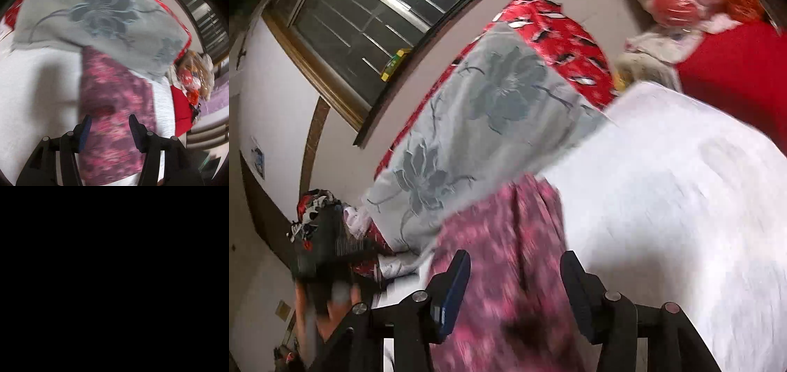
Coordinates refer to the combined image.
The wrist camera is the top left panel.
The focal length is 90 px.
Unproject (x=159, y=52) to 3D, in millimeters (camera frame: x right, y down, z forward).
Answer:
(153, -129, 228)

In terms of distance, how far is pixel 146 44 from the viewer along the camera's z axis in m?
0.20

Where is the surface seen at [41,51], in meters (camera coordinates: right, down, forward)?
(-0.191, -0.117, 0.163)

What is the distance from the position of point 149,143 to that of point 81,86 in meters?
0.17

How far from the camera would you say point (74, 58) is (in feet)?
0.68

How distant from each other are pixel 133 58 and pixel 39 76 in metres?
0.26

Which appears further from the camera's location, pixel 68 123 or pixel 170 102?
pixel 170 102

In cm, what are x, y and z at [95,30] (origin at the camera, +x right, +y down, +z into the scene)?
(-3.8, -14.6, 16.4)

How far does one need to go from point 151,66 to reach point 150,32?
0.12 metres

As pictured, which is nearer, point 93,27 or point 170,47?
point 93,27

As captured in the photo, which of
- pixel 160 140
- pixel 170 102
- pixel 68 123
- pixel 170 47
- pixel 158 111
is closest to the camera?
pixel 160 140

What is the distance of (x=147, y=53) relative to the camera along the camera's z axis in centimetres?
23.0

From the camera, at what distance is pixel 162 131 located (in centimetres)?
28.4

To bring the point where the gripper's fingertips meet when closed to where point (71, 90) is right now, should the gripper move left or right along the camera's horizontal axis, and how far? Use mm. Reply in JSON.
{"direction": "left", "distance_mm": 85}

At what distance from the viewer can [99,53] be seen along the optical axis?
0.21m

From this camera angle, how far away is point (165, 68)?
0.950ft

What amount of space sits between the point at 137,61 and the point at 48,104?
0.860 ft

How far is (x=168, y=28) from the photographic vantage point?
0.16 metres

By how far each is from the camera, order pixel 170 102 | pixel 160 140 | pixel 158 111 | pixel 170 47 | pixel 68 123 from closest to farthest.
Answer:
1. pixel 160 140
2. pixel 68 123
3. pixel 170 47
4. pixel 158 111
5. pixel 170 102

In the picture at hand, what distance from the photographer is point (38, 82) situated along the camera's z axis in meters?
0.14

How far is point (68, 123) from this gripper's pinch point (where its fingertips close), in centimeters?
8.8

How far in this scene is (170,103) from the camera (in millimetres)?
385

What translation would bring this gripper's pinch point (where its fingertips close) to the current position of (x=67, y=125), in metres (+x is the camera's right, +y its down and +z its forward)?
(-0.085, 0.026, 0.017)

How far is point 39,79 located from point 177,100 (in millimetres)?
734

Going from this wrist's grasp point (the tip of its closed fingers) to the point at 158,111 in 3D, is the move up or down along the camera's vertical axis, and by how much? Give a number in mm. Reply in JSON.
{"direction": "down", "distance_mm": 36}

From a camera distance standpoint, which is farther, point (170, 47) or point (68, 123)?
point (170, 47)

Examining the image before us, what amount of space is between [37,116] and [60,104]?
5.6 cm
